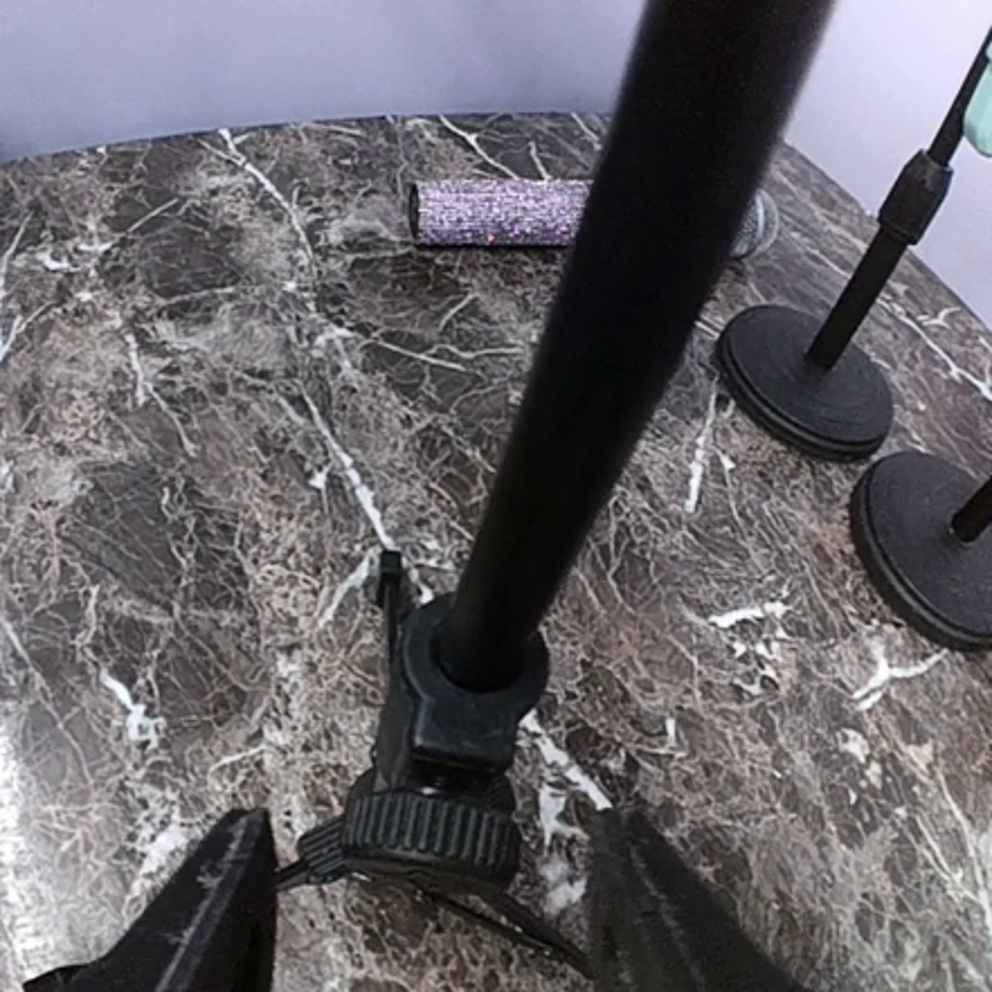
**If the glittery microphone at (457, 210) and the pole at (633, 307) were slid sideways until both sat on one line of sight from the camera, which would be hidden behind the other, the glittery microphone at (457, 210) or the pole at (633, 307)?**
the glittery microphone

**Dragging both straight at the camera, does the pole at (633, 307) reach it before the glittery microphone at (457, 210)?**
yes

